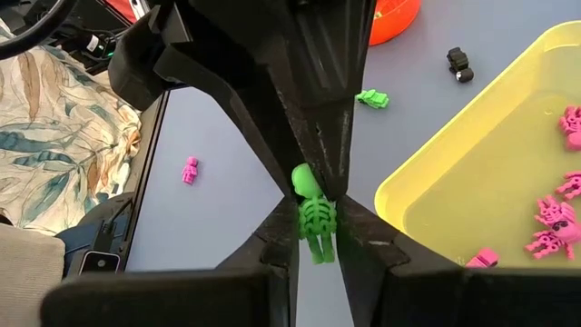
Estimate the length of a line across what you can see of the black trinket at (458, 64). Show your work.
Physical span ≈ 3.6 cm
Endpoints: (452, 48), (465, 82)
Apparent span = sqrt((465 - 452)^2 + (82 - 48)^2) = 36 px
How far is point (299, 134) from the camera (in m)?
0.09
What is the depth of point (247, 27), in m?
0.08
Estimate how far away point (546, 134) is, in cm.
22.8
